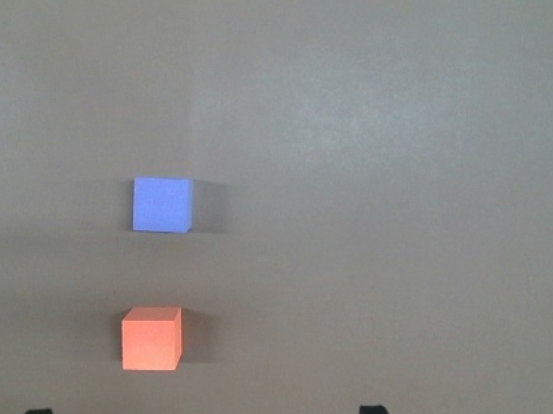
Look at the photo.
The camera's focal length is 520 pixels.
**Question:** Is the orange block near (x=151, y=338) more than 20 centimeters wide, edge to edge? Answer in JSON.
**Answer:** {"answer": false}

**Question:** Distance, the purple block near (x=163, y=204) to the orange block near (x=151, y=338)? Measure in centimeters. Answer in JSON.
**Answer:** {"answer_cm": 15.8}

